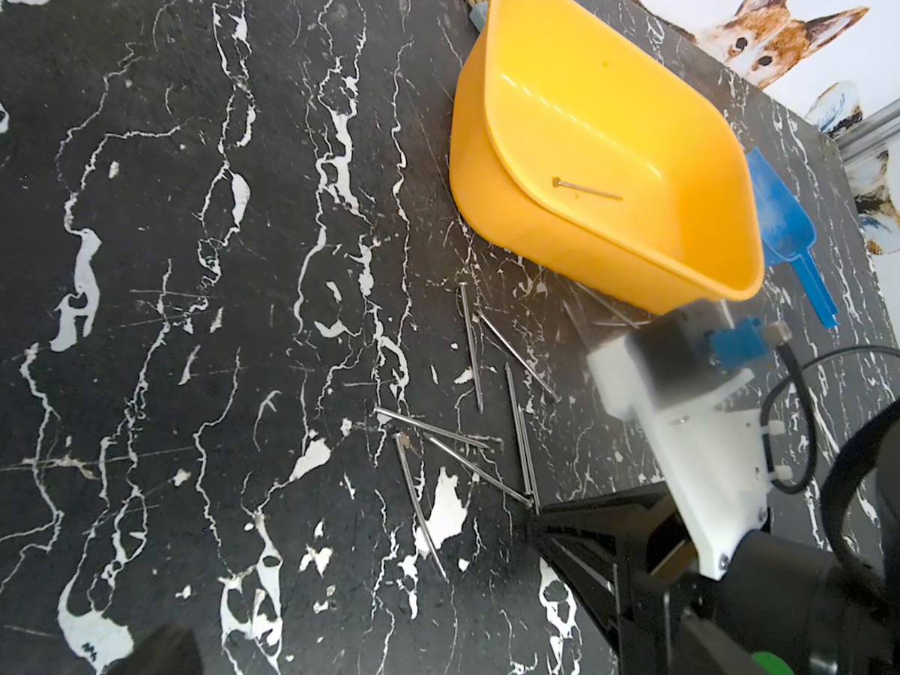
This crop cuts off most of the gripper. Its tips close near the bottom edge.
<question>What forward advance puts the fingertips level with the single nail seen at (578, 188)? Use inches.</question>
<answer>12.9</answer>
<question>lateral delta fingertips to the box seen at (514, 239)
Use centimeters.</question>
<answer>right by 4.6</answer>
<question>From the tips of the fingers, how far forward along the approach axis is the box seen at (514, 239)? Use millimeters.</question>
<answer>242</answer>
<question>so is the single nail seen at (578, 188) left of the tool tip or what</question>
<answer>no</answer>
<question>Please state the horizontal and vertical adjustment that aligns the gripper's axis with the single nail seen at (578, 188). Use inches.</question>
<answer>right by 4.1, up by 1.2</answer>
